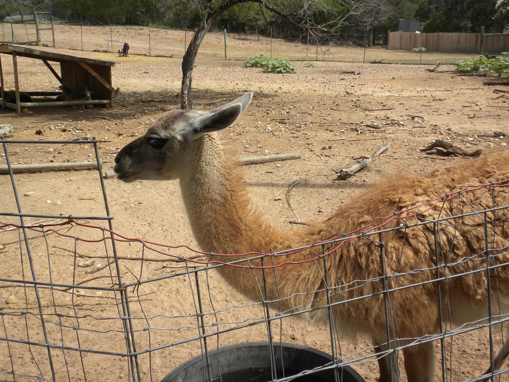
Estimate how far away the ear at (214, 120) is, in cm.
162.0
